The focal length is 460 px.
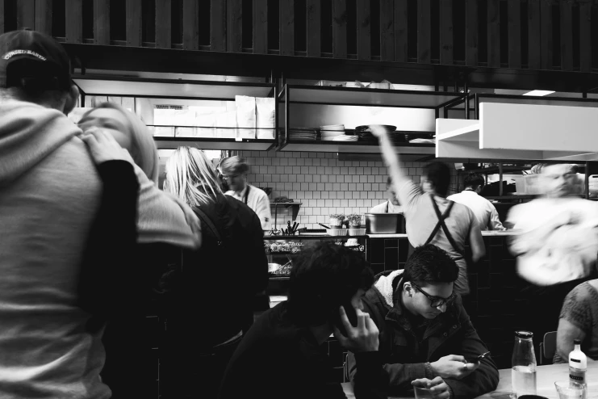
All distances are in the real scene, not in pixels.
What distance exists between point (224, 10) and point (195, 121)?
1.04m

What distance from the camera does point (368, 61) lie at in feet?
14.1

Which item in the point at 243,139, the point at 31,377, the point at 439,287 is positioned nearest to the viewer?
the point at 31,377

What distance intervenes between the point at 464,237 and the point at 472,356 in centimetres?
141

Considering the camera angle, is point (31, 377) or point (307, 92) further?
point (307, 92)

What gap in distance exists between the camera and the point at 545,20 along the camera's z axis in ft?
15.5

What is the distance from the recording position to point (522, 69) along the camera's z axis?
4.57 m

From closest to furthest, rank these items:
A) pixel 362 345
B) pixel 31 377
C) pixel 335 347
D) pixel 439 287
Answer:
pixel 31 377 < pixel 362 345 < pixel 439 287 < pixel 335 347

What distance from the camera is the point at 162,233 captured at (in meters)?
0.78

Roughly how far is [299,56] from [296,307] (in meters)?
3.25

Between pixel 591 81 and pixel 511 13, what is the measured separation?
1196mm

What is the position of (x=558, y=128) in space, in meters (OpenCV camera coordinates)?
(0.91, -0.25, 1.60)

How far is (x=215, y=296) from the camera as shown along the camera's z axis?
2.04m

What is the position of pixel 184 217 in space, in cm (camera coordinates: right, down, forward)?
(-20, 3, 82)

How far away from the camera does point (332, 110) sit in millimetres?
5155

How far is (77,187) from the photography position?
2.43 feet

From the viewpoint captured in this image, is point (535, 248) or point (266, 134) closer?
point (535, 248)

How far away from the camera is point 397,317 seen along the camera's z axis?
2021 mm

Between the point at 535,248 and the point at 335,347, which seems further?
the point at 335,347

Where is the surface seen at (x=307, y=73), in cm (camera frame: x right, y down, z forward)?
(8, -126, 464)

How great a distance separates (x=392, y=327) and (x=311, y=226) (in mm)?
4191

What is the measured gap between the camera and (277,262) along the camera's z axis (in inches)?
149

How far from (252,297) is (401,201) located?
4.98ft
